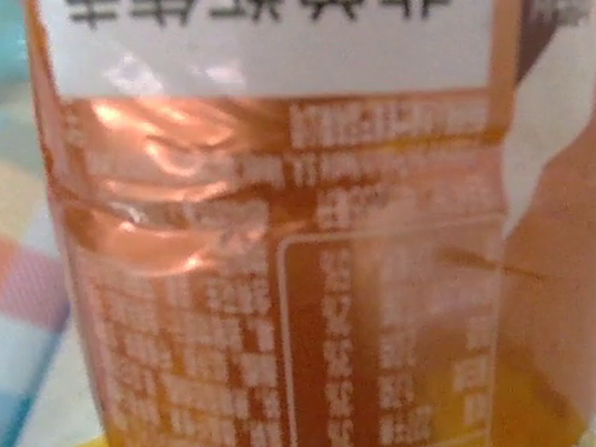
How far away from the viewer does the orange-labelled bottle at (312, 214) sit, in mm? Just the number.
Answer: 50
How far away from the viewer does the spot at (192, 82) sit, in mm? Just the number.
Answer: 49
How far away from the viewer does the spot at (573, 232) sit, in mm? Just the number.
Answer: 55
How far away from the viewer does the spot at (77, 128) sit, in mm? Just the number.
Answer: 54
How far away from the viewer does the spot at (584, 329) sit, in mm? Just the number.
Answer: 59
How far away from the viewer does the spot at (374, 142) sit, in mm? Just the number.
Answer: 49
